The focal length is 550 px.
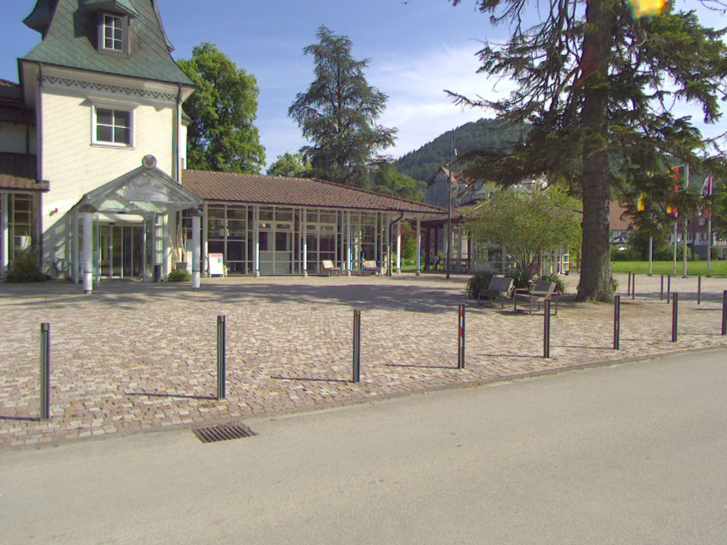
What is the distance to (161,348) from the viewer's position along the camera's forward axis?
27.1 ft

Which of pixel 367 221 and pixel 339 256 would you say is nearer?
pixel 339 256

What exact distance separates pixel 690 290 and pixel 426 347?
1637cm

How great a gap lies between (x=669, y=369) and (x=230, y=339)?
21.4ft

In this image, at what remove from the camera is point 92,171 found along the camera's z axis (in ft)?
71.3

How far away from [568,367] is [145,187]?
12.5 metres

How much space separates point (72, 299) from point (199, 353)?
23.0ft

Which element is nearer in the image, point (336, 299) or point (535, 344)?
point (535, 344)

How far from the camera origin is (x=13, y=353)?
7647mm

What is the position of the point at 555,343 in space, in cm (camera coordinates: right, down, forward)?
(325, 117, 963)

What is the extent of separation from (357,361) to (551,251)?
29.5 m

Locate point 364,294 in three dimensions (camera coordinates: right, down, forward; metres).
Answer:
(0.01, 0.61, 16.16)

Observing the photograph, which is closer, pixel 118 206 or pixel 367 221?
pixel 118 206

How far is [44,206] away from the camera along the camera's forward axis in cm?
2087

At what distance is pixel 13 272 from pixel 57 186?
388cm

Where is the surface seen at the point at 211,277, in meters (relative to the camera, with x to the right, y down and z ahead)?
(-5.94, 0.19, 21.32)

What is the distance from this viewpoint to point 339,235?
28.7 m

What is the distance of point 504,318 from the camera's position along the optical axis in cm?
1226

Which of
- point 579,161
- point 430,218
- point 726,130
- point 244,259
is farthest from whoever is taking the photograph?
point 430,218

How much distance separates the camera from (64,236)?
21.3 meters

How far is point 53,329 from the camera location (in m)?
9.43

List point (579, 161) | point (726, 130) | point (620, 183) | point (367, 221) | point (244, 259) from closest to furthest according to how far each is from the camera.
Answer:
point (726, 130), point (579, 161), point (620, 183), point (244, 259), point (367, 221)

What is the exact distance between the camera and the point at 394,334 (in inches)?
398
